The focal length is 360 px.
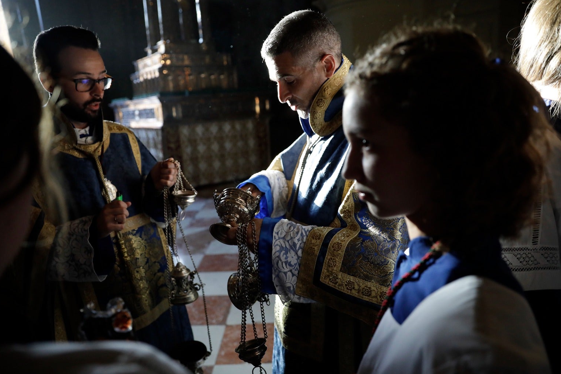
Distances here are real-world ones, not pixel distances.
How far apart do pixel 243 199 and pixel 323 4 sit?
339 cm

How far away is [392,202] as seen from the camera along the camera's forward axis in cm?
58

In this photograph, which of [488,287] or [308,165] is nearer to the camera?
[488,287]

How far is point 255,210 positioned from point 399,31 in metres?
0.66

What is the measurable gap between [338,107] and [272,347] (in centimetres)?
156

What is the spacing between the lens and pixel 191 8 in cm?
630

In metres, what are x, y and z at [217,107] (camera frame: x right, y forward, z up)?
(-1.05, 6.08, 1.33)

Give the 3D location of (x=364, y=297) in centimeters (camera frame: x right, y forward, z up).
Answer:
(24, 105, -32)

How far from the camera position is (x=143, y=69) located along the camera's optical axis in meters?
6.51

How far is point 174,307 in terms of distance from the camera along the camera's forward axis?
164 cm

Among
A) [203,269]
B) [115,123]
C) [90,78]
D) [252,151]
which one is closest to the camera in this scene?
[90,78]

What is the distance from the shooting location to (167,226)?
1.62 meters

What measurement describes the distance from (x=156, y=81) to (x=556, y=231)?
6.18 m

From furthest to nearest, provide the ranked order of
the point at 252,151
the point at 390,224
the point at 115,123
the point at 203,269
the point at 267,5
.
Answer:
the point at 252,151, the point at 267,5, the point at 203,269, the point at 115,123, the point at 390,224

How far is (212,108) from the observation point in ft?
19.9

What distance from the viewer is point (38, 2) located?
5037 mm

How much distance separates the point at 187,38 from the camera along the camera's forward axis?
6.35m

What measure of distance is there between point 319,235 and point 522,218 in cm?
61

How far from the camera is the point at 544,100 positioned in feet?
3.47

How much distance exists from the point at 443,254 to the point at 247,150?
588 cm

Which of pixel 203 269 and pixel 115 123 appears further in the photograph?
pixel 203 269

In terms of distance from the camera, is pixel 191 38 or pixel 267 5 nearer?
pixel 267 5

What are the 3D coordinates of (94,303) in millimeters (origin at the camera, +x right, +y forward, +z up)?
(-691, 1357, -431)
